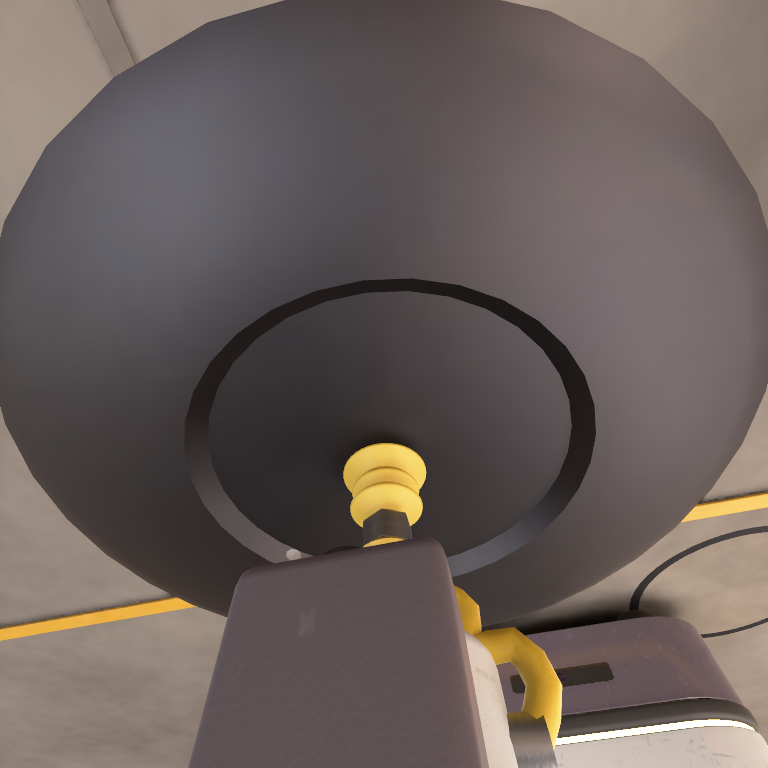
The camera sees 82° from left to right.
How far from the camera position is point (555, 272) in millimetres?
99

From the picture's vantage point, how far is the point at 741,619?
745 mm

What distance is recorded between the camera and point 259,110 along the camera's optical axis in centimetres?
8.1

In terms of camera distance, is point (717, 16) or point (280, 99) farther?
point (717, 16)

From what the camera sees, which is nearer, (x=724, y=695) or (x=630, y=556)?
(x=630, y=556)

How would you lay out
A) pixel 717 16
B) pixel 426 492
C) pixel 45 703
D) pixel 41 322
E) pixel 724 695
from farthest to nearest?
pixel 45 703
pixel 724 695
pixel 717 16
pixel 426 492
pixel 41 322

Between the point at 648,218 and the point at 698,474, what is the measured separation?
89mm

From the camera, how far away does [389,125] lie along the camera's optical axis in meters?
0.083

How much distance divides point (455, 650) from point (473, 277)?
0.243 feet

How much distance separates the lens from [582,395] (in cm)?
12.1

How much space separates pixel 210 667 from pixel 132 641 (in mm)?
143

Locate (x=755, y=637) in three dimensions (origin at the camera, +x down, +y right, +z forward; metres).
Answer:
(0.452, 0.663, 0.783)

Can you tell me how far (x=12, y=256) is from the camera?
9.6 cm

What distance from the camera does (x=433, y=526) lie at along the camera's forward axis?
6.07 inches

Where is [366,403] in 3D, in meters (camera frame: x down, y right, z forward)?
(0.005, -0.005, 0.124)

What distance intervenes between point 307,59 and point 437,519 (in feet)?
0.434

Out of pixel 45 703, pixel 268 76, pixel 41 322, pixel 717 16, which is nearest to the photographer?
pixel 268 76

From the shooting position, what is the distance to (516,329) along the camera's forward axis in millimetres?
112

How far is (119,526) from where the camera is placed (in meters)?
0.142

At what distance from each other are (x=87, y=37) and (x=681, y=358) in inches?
15.49

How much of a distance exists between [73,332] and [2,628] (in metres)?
0.849

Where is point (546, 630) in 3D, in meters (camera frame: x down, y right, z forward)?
(0.417, 0.275, 0.742)

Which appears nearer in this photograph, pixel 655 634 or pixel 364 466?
pixel 364 466
